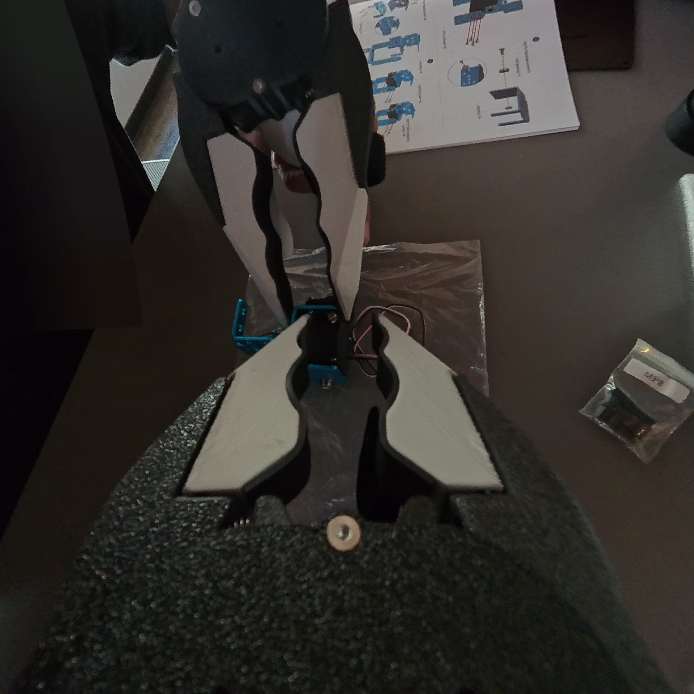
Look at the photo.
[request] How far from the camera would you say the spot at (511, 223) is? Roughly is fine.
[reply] Looks like 21cm.
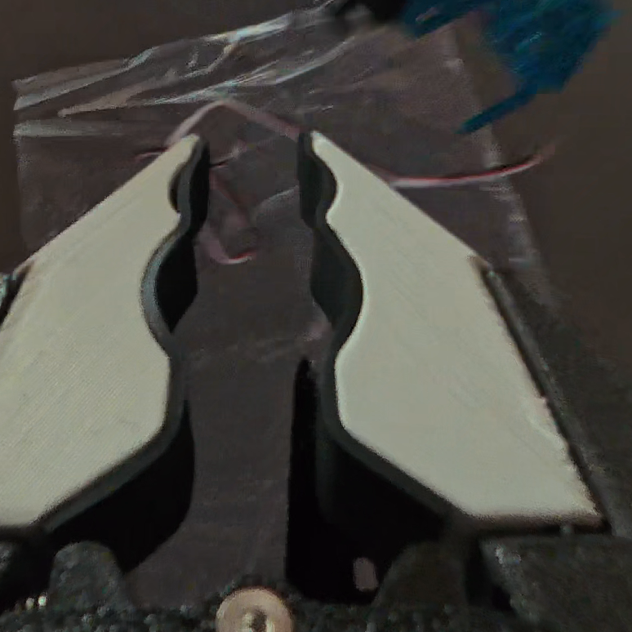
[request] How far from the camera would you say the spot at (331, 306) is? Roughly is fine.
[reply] Looks like 11cm.
